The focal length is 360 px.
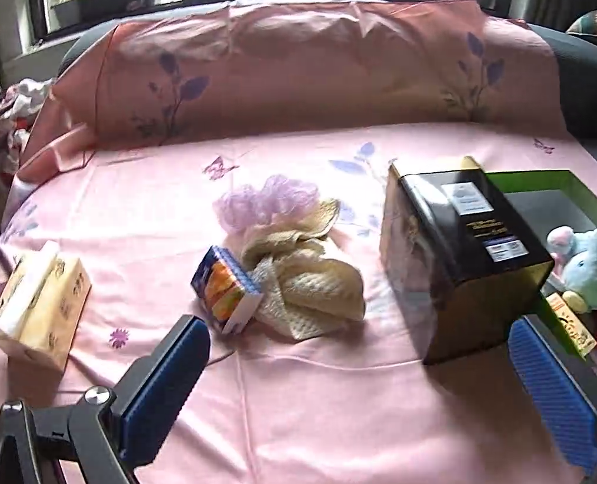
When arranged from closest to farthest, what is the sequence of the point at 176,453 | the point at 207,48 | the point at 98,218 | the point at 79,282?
1. the point at 176,453
2. the point at 79,282
3. the point at 98,218
4. the point at 207,48

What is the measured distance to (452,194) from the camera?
26.9 centimetres

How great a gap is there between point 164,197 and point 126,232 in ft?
0.25

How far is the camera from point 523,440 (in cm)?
22.3

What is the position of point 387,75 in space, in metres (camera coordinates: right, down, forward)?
(0.157, -0.307, 0.598)

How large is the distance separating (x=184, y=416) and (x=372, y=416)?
155 millimetres

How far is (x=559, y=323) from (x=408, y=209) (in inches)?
6.18

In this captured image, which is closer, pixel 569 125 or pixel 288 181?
pixel 288 181

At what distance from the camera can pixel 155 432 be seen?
0.08m

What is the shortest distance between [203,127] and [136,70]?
0.569ft

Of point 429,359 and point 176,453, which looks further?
point 429,359

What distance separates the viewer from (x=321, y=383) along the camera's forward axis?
28.9 cm

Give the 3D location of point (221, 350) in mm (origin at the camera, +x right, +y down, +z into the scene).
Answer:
(-72, 98, 314)

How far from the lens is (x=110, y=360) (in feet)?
1.00

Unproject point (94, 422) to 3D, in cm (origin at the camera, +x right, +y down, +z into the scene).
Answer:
(-4.9, 4.2, 6.6)

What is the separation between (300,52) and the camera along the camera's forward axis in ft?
1.87

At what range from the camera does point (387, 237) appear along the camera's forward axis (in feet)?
1.13

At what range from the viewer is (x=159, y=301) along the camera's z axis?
0.36 meters

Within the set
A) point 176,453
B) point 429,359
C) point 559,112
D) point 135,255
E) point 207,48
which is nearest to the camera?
point 176,453

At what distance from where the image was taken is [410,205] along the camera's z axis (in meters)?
0.28

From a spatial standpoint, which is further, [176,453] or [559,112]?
[559,112]

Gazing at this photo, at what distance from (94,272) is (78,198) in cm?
16.2

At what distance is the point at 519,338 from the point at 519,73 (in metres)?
0.73
